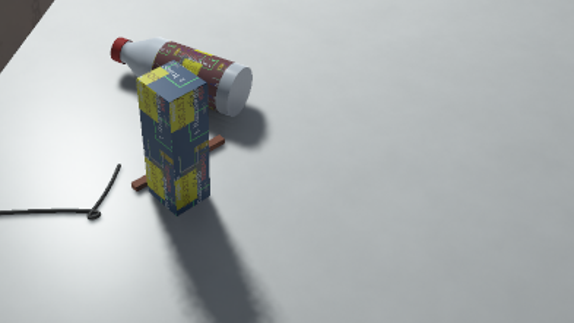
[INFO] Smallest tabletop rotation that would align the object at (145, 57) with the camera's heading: 67°
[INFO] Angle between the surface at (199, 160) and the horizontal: 90°
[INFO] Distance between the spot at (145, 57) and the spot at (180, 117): 21.5 cm
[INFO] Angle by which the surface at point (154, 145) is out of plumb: 0°
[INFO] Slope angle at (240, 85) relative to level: 89°
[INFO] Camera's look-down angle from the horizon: 43°
